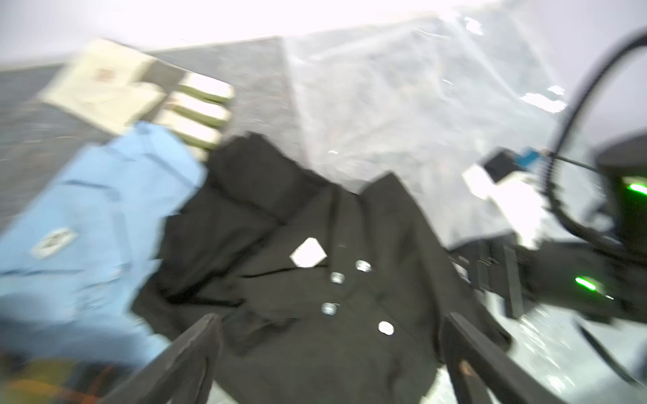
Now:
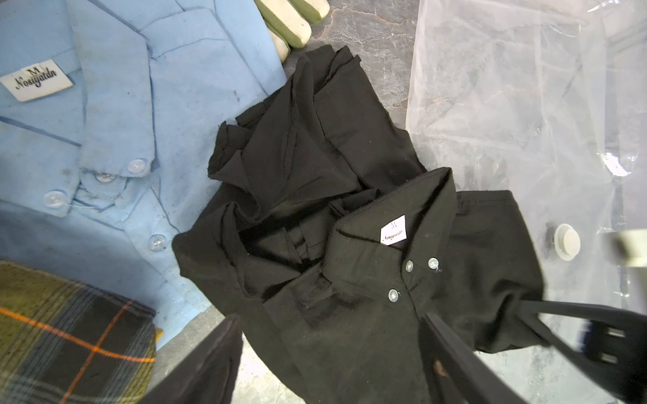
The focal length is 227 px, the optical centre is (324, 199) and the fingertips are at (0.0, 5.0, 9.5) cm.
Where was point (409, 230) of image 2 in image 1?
[325, 247]
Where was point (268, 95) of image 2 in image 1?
[197, 188]
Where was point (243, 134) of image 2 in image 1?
[179, 220]
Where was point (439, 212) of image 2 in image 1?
[344, 221]
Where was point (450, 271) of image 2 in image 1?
[377, 266]
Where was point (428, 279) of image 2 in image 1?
[364, 282]
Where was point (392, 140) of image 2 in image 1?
[299, 179]
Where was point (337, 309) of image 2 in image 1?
[267, 336]
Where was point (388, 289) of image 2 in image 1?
[320, 304]
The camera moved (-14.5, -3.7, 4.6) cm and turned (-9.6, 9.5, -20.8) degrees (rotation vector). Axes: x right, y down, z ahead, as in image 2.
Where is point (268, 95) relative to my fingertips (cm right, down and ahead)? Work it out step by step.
Same point in image 1: (197, 188)
Lens distortion: small
With the camera's turn undone = (197, 188) rotated by (9.6, -9.5, 20.8) degrees = (158, 87)
Shift in x = 158 - 268 = -110 px
Pixels from centre = 158 - 324 = -166 px
Depth = (focal length * move right - pixels from centre * move ahead) / shift = (227 * (-14.5) - (-166) * 4.6) / (-110) = (-3291.5 - (-763.6)) / (-110) = -2527.9 / (-110) = 23.0 cm
Right of the camera ~ -5.6 cm
Down from the camera ~ -9.9 cm
From the fingertips = (right, down, depth) - fingertips = (-5.6, -9.9, 23.0) - (0.0, 5.0, 9.5) = (-5.6, -14.9, 13.5) cm
Between the fingers? no
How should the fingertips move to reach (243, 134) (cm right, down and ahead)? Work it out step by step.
Same point in image 1: (179, 220)
Lens distortion: small
With the camera's turn undone = (179, 220) rotated by (9.6, -9.5, 20.8) degrees = (126, 114)
Shift in x = 126 - 243 = -117 px
Pixels from centre = 126 - 324 = -198 px
Depth = (focal length * move right - pixels from centre * move ahead) / shift = (227 * (-14.5) - (-198) * 4.6) / (-117) = (-3291.5 - (-910.8)) / (-117) = -2380.7 / (-117) = 20.3 cm
Right of the camera ~ -7.2 cm
Down from the camera ~ -5.4 cm
From the fingertips = (right, down, depth) - fingertips = (-7.2, -5.4, 20.3) - (0.0, 5.0, 9.5) = (-7.2, -10.4, 10.8) cm
Between the fingers? no
